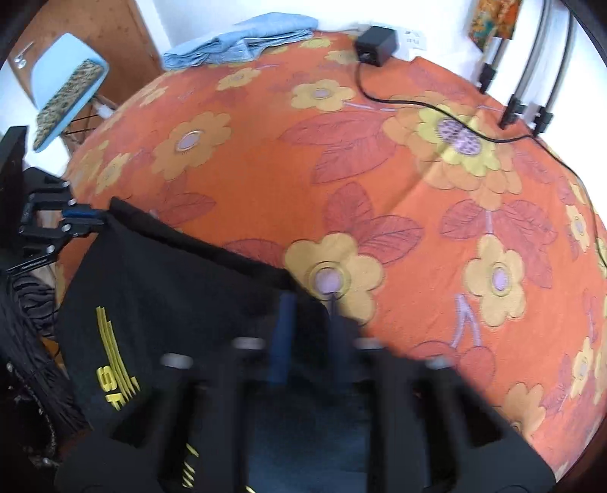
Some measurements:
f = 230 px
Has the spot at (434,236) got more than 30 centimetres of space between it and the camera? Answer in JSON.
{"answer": false}
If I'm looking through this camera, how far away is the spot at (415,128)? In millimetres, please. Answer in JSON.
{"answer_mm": 195}
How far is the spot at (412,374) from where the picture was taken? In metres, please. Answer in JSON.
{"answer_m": 0.061}
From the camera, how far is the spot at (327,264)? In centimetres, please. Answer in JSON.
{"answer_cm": 14.9}
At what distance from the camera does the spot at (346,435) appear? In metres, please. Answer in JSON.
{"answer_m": 0.095}
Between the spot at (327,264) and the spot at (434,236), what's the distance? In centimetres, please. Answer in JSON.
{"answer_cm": 8.0}
